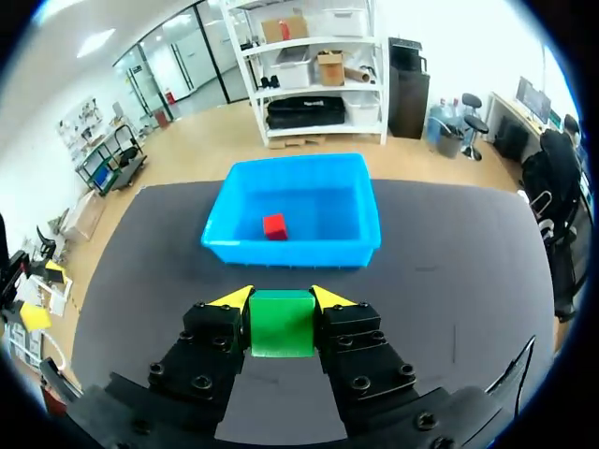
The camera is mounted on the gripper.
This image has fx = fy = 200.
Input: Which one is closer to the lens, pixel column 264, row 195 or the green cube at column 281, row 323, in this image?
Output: the green cube at column 281, row 323
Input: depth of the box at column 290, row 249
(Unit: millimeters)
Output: 227 millimeters
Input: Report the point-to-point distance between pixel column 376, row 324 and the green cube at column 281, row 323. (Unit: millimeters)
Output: 45 millimeters
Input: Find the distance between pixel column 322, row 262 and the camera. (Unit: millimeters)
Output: 256 millimeters
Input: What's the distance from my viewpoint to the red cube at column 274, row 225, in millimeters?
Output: 291 millimeters
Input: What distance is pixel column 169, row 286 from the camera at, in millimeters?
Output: 288 millimeters
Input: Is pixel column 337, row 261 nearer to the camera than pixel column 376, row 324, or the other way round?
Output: pixel column 376, row 324
